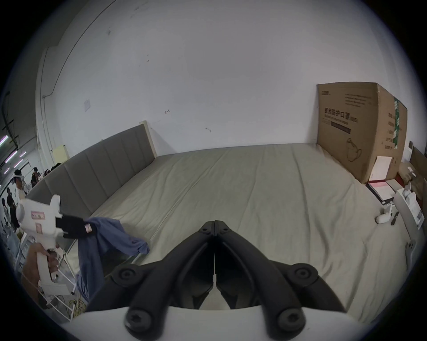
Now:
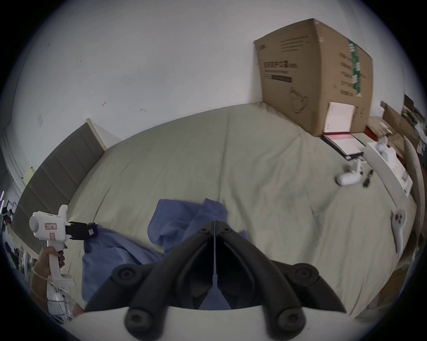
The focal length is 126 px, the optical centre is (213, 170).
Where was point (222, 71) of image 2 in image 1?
[288, 109]
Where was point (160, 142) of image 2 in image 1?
[232, 167]
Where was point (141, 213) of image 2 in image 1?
hidden
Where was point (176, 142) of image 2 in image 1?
[252, 171]
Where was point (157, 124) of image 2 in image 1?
[219, 146]
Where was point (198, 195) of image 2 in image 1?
[292, 226]
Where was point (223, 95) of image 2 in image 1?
[285, 132]
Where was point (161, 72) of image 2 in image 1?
[233, 97]
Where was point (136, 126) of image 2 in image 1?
[197, 143]
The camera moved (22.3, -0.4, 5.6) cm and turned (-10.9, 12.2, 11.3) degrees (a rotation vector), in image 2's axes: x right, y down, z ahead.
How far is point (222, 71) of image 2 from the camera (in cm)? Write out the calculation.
In image 1: (288, 109)
Lens distortion: too large to triangulate
Depth by eye: about 69.5 cm
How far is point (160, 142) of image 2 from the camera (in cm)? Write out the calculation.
In image 1: (232, 167)
Lens distortion: too large to triangulate
Depth by eye: about 62.3 cm
